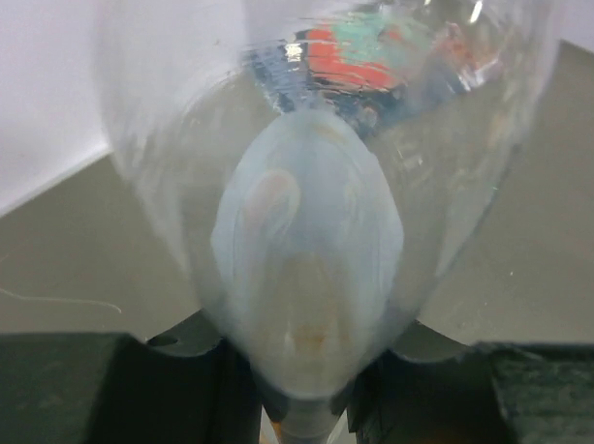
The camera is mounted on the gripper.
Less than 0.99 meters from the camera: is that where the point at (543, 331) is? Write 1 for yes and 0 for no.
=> 1
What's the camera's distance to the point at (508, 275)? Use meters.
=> 0.469
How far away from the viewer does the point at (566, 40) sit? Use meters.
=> 0.691
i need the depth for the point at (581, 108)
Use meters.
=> 0.598
